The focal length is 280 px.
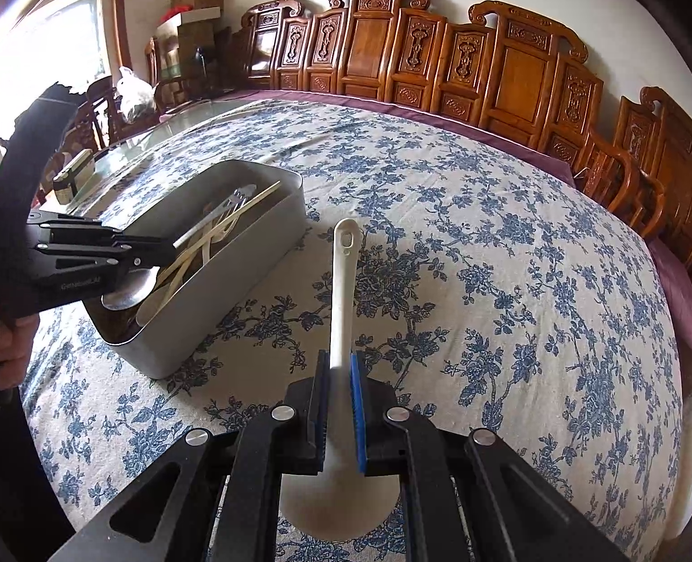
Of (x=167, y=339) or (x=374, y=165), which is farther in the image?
(x=374, y=165)

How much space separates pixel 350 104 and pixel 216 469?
1.23 m

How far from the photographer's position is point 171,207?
0.759 ft

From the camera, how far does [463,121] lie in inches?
37.65

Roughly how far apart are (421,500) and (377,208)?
28.2 centimetres

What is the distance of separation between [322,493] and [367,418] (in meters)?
0.05

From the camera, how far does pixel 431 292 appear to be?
0.22 metres

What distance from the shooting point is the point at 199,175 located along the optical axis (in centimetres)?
24.7

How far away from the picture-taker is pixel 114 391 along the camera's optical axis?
0.15m

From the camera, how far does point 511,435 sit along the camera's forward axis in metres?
0.14

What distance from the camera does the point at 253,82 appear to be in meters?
1.36

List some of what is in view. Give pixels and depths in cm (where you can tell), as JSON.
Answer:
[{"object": "blue-flowered cloth", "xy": [498, 257], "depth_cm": 25.3}, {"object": "tray", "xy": [260, 239], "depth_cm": 20.2}, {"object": "small box", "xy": [71, 177]}, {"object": "white plastic ladle", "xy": [344, 280], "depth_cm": 14.8}]

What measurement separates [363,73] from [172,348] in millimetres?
1385

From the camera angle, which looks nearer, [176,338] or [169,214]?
[176,338]

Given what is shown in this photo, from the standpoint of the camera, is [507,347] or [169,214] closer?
[507,347]

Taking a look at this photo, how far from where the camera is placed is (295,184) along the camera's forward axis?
0.24 metres

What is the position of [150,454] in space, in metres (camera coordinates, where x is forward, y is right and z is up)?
(0.124, -0.132, -0.116)

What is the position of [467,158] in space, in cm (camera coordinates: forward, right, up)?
(41.3, 21.0, 21.2)
